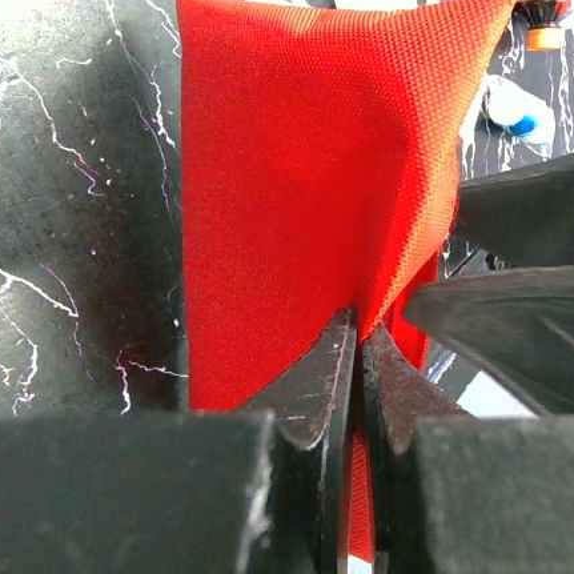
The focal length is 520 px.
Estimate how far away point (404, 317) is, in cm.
14.5
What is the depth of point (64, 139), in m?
0.20
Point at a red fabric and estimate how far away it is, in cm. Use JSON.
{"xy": [322, 115], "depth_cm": 13.2}
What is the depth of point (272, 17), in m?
0.15
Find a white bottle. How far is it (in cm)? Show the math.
Location: (514, 108)
Edges: (509, 131), (535, 96)
Size in pixels = √((535 - 509)² + (131 - 96)²) = 44 px
Real size ≈ 3.6 cm
Distance from the camera = focal length × real size / size in pixels = 520 × 3.6 / 44 = 42.5 cm
